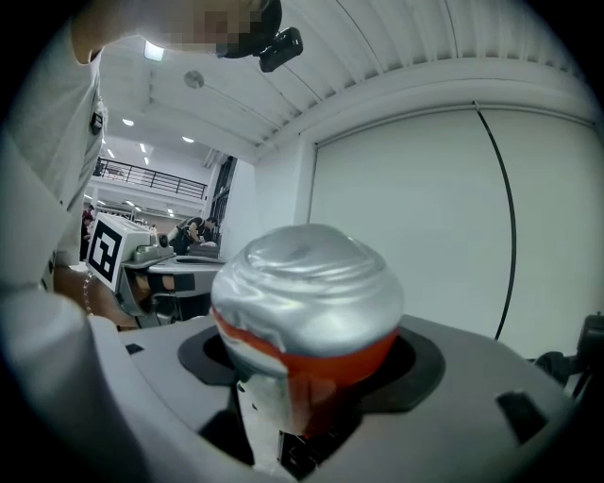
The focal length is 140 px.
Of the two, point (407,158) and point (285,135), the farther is point (285,135).
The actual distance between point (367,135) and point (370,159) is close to 29.2 cm.
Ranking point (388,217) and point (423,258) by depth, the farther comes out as point (388,217).
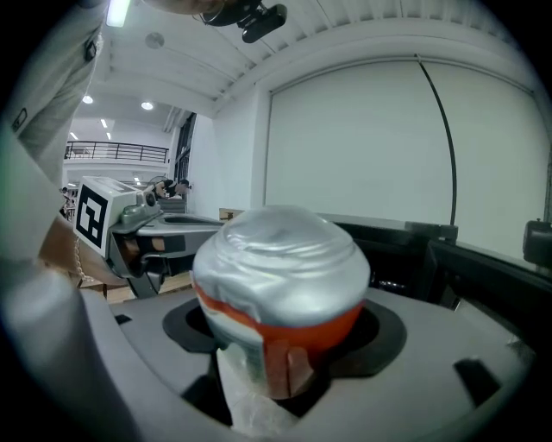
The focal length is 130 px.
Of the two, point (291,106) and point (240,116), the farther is point (240,116).
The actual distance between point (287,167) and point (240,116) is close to 101.6 cm.
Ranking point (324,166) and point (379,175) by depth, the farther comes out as point (324,166).
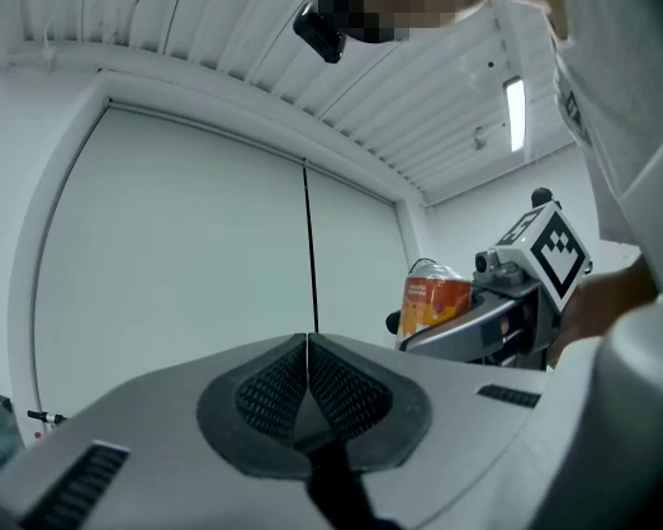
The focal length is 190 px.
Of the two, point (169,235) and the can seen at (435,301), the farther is point (169,235).
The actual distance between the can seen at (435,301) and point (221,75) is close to 176.4 cm.
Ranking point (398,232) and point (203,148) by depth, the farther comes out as point (398,232).
